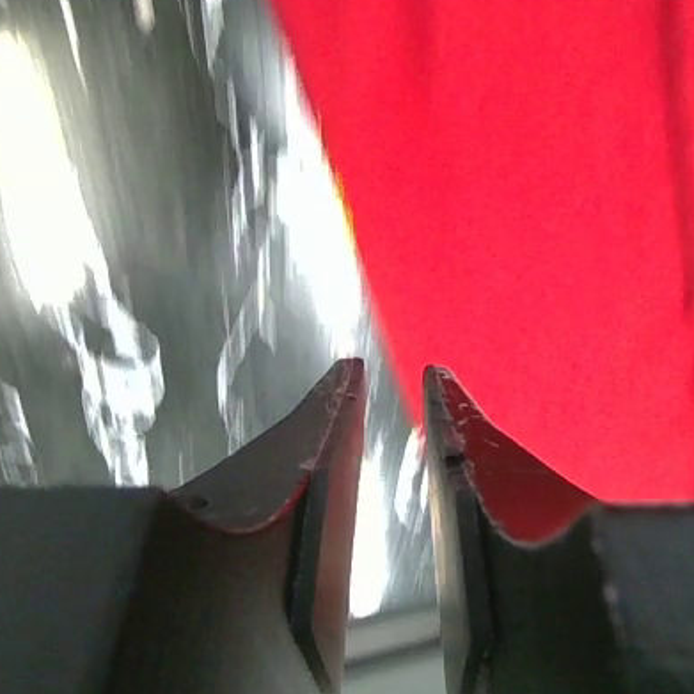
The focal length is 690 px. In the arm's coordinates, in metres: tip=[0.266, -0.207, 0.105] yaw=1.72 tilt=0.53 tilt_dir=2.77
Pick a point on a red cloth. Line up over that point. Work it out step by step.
Red cloth: at (595, 126)
Where the gripper would land: (315, 239)
Offset right in the picture: about 0.096 m
Offset up in the picture: about 0.036 m
Picture right, in the arm's axes = (cos(yaw), sin(yaw)) = (cos(1.72), sin(1.72)) = (-0.149, 0.989)
Picture up, in the arm's axes = (-sin(yaw), cos(yaw)) = (-0.989, -0.149)
Move = offset right * picture right + offset up * picture up = 0.096 * (-0.149, 0.989) + 0.036 * (-0.989, -0.149) = (-0.050, 0.090) m
Goal = tip + move = (0.266, -0.207) + (-0.050, 0.090) = (0.216, -0.117) m
Length of the move = sqrt((-0.050)^2 + 0.090^2) = 0.103 m
Lined up before the move (within 0.02 m)? 0.103 >= 0.02, so no
